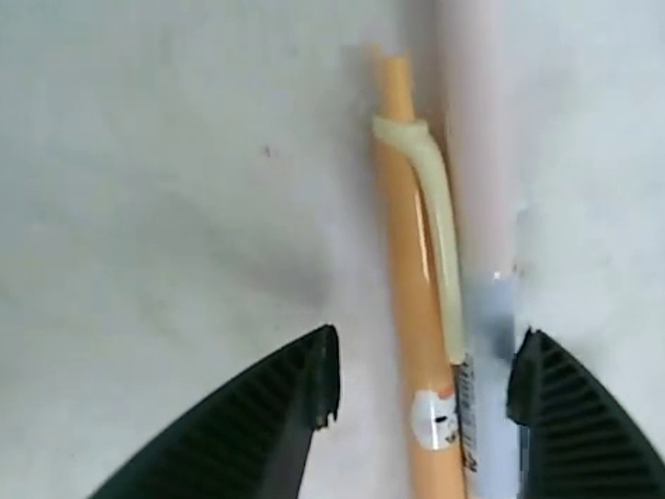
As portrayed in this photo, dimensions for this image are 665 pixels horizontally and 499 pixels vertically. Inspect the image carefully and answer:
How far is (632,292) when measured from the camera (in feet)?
0.430

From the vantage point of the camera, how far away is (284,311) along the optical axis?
13.2 centimetres

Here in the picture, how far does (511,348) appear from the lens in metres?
0.126

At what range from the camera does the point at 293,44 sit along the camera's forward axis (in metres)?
0.120

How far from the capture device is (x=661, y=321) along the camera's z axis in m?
0.132

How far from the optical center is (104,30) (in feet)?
0.392

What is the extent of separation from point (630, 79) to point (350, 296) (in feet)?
0.231

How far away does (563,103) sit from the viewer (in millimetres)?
122

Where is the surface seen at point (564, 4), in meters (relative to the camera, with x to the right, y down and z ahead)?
(0.044, -0.046, 0.118)

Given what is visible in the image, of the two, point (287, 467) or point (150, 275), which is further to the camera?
point (150, 275)

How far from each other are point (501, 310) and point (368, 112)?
47mm

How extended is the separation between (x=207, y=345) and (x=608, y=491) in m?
0.082

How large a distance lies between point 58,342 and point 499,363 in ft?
0.295

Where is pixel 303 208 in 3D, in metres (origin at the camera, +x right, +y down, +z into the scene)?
(-0.006, -0.008, 0.127)

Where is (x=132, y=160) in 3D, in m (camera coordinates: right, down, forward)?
(-0.038, -0.017, 0.125)

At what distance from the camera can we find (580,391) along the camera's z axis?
10.5 centimetres

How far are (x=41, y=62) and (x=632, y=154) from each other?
11.5cm

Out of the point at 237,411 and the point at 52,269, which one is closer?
the point at 237,411

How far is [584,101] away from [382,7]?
1.71 inches

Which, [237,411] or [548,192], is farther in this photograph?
[548,192]

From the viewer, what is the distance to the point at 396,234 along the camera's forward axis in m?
0.121
